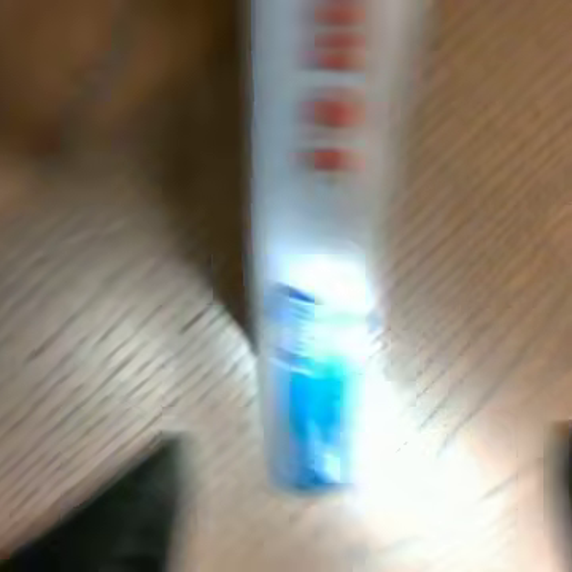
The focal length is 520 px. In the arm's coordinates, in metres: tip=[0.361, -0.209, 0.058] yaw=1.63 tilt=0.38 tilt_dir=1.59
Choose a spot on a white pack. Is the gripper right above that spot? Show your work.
White pack: pixel (310, 286)
Going straight down, the gripper lands at: (277, 311)
Gap right in the picture ~ 0.004 m
Gap up in the picture ~ 0.017 m
Picture right, in the arm's axes = (cos(yaw), sin(yaw)) = (cos(1.63), sin(1.63)) = (-0.059, 0.998)
Picture up, in the arm's axes = (-sin(yaw), cos(yaw)) = (-0.998, -0.059)
Move = gap right * picture right + gap up * picture up = 0.004 * (-0.059, 0.998) + 0.017 * (-0.998, -0.059) = (-0.017, 0.003) m
Goal = tip + move = (0.361, -0.209) + (-0.017, 0.003) = (0.344, -0.206) m
Length of the move = sqrt((-0.017)**2 + 0.003**2) = 0.017 m
Lined up (within 0.02 m)? 0.017 < 0.02, so yes
